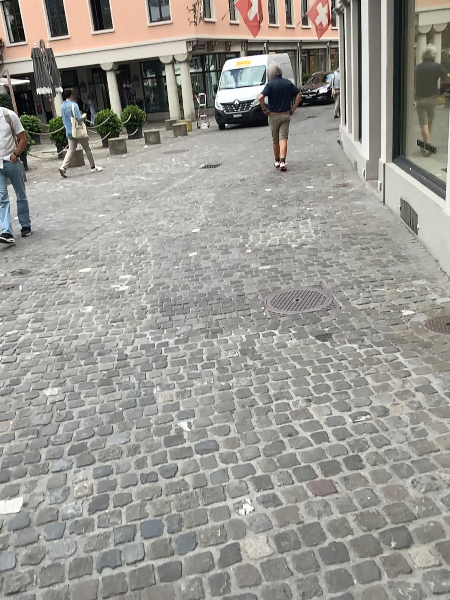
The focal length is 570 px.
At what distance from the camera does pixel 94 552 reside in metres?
2.14

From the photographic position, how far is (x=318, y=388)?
3.11 m

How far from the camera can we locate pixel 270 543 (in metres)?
2.07

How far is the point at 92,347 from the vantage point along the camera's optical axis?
13.0 ft

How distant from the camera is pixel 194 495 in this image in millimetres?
2385

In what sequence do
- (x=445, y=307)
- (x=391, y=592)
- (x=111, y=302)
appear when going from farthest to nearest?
(x=111, y=302)
(x=445, y=307)
(x=391, y=592)

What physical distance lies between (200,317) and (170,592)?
2.49 m

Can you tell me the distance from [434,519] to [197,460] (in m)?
1.02

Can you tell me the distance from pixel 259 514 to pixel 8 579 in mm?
940

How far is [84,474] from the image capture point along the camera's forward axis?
2.61 metres

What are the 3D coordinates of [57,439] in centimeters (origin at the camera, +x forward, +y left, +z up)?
(291, 85, -71)

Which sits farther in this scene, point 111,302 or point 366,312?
point 111,302

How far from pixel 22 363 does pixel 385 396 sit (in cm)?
235

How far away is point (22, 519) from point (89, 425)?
0.71 m

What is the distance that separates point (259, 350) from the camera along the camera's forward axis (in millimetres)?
3642

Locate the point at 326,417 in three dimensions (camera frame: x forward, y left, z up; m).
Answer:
(2.82, -0.50, -0.58)

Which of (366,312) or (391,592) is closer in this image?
(391,592)

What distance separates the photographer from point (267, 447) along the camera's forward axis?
2.65 metres

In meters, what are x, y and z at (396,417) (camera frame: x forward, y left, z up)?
(2.75, -0.81, -0.56)

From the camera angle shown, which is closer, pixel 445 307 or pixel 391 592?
pixel 391 592

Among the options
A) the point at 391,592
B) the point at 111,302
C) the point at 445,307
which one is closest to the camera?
the point at 391,592

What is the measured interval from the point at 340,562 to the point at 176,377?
1684mm

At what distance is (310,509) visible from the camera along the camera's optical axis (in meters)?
2.22
